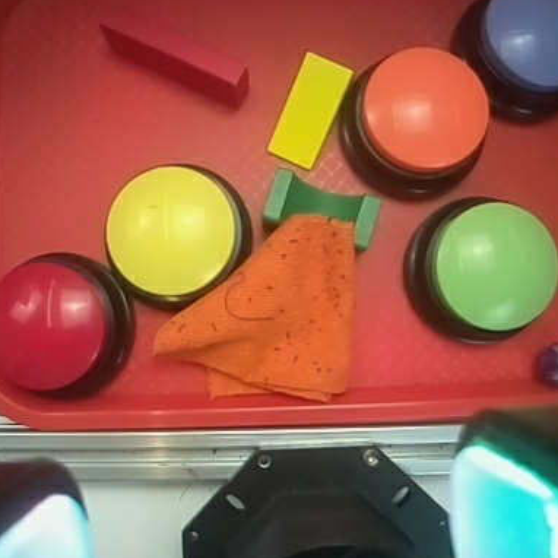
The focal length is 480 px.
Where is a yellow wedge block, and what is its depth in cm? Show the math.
Pixel: (311, 110)
Edges: (286, 101), (332, 121)
Apparent span = √((332 - 286)² + (121 - 101)²) = 50 px
Actual span ≈ 2.9 cm
Depth = focal length · actual span / apparent span = 480 · 2.9 / 50 = 27.8 cm
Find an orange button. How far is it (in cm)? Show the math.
Pixel: (422, 110)
Edges: (408, 176), (440, 49)
Apparent span = √((440 - 408)² + (176 - 49)²) = 131 px
Actual span ≈ 7.2 cm
Depth = focal length · actual span / apparent span = 480 · 7.2 / 131 = 26.4 cm
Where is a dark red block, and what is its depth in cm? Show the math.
Pixel: (174, 59)
Edges: (102, 22), (247, 91)
Apparent span = √((247 - 102)² + (91 - 22)²) = 161 px
Actual span ≈ 9.2 cm
Depth = focal length · actual span / apparent span = 480 · 9.2 / 161 = 27.4 cm
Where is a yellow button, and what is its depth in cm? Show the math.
Pixel: (174, 231)
Edges: (123, 279), (226, 185)
Apparent span = √((226 - 123)² + (279 - 185)²) = 139 px
Actual span ≈ 7.6 cm
Depth = focal length · actual span / apparent span = 480 · 7.6 / 139 = 26.2 cm
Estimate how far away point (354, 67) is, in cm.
29.3
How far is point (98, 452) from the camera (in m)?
0.28
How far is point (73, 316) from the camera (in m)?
0.26
